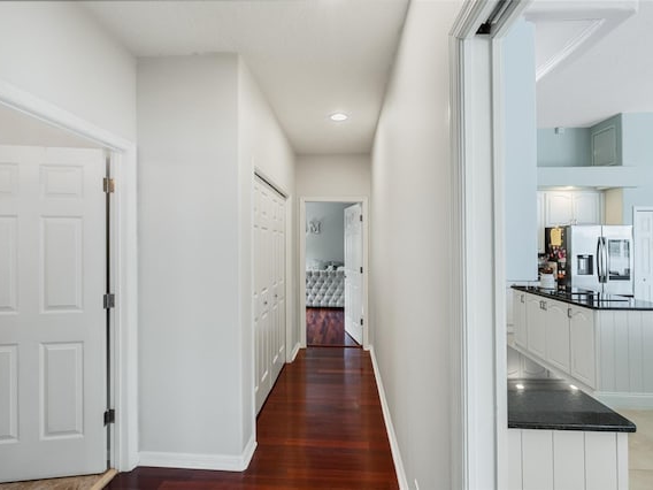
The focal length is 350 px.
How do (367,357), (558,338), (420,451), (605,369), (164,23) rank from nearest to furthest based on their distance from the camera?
(164,23) < (420,451) < (605,369) < (558,338) < (367,357)

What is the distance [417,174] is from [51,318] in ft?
6.08

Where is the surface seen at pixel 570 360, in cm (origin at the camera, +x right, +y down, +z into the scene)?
(219, 104, 318)

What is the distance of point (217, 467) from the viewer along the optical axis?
1971 mm

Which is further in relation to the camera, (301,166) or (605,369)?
(301,166)

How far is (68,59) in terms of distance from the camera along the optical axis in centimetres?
89

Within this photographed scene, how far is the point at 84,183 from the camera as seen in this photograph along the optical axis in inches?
71.3

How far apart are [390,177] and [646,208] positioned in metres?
4.57

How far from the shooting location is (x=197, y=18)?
140 cm

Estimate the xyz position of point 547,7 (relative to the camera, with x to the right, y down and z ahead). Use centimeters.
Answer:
(90, -96, 144)

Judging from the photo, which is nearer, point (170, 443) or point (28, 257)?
point (28, 257)

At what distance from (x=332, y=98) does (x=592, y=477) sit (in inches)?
98.9

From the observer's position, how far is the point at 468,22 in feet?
2.73

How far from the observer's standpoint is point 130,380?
1.92 metres

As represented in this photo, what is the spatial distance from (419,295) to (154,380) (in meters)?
1.54

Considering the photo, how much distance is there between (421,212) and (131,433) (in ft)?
6.38

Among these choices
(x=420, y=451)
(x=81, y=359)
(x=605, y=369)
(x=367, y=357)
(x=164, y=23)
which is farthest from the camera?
(x=367, y=357)

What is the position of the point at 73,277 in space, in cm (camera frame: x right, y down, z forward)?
(-128, 16, 177)

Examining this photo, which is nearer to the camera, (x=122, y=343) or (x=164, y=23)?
(x=164, y=23)

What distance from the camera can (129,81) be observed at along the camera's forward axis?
163 cm

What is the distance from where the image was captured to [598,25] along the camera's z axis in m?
2.13

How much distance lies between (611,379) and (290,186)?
10.9 ft

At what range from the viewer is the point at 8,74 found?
767 mm
